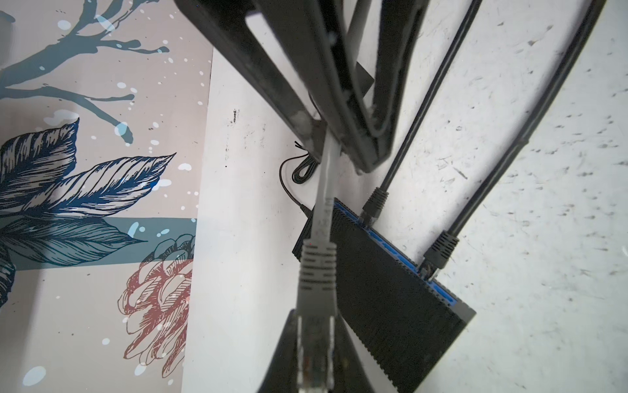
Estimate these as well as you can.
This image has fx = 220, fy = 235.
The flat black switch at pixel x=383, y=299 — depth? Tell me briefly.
Maybe 16.1 centimeters.
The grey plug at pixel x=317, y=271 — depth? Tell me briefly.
Maybe 7.2 centimeters.
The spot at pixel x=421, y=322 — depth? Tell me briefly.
Maybe 14.2 centimeters.
